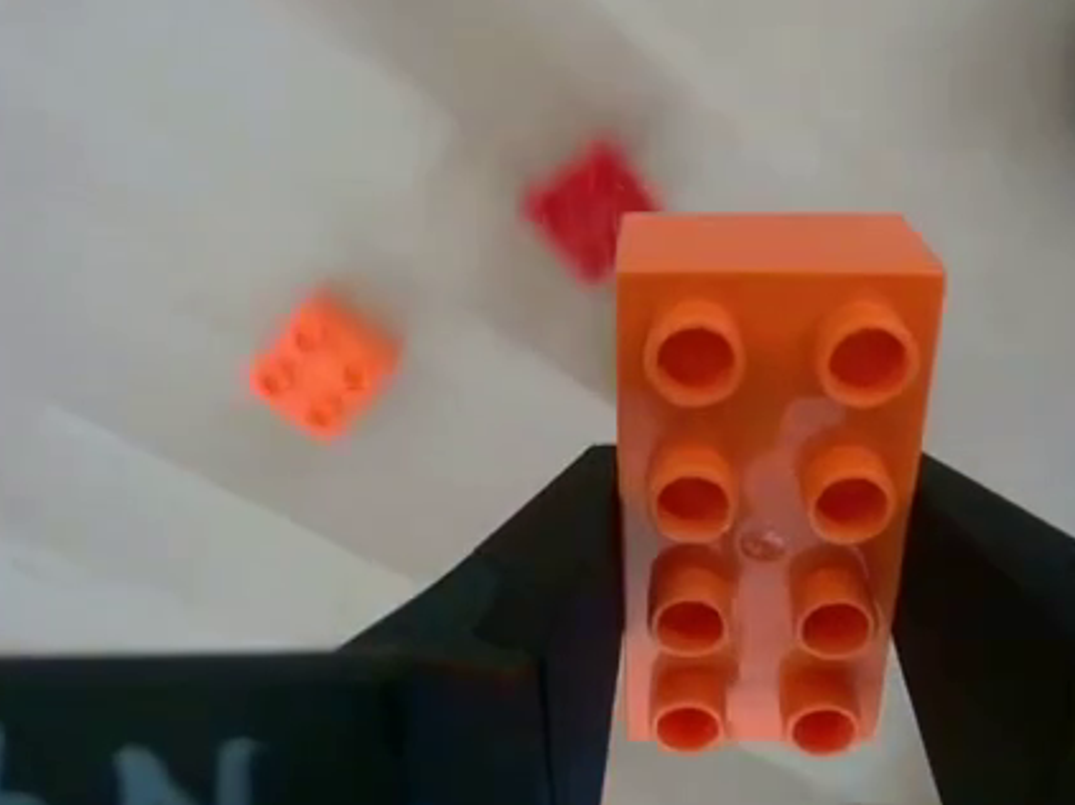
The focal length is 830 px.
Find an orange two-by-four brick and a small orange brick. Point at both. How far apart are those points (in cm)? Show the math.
Orange two-by-four brick: pixel (778, 304), depth ≈ 7.8 cm
Small orange brick: pixel (327, 368), depth ≈ 23.6 cm
Difference across the image ≈ 10.6 cm
Depth difference = 23.6 − 7.8 = 15.8 cm
Distance = √(difference across the image² + depth difference²) = √(10.6² + 15.8²) = 19.0 cm
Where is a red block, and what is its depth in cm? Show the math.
Position in the image: (582, 202)
Edges: (554, 244), (636, 176)
Size in pixels = √((636 − 554)² + (244 − 176)²) = 107 px
Physical size ≈ 3.1 cm
Distance from the camera = focal length × physical size / size in pixels = 830 × 3.1 / 107 = 24.0 cm
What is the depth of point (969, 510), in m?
0.085
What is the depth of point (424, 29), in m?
0.226
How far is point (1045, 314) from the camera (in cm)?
28.6
